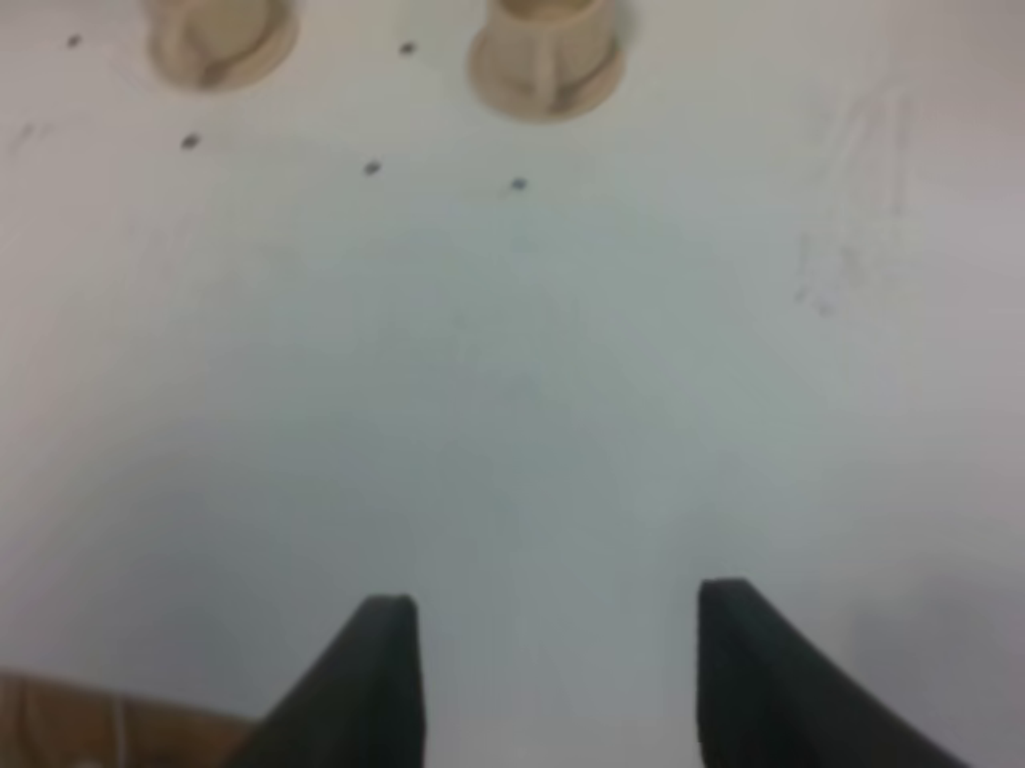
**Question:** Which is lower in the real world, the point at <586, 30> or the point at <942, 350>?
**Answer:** point at <942, 350>

